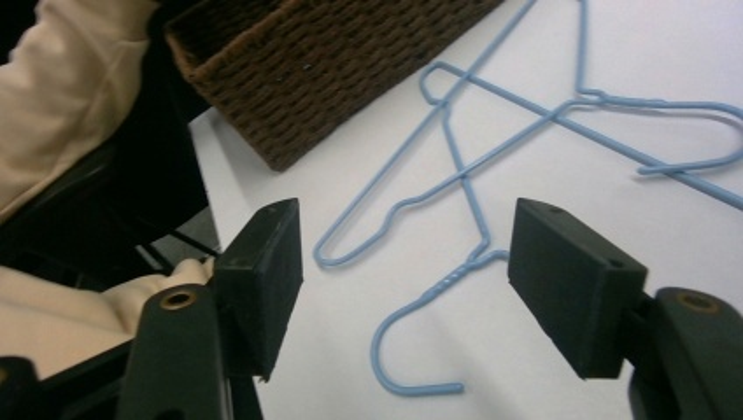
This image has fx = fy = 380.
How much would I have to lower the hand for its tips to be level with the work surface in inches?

4.8 inches

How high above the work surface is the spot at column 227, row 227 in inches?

0.0 inches

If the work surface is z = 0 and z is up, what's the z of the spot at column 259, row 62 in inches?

3.8 inches

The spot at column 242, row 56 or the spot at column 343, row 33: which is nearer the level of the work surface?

The spot at column 343, row 33

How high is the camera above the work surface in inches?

8.1 inches

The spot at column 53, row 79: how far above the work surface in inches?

6.0 inches

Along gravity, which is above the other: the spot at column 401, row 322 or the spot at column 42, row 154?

The spot at column 42, row 154

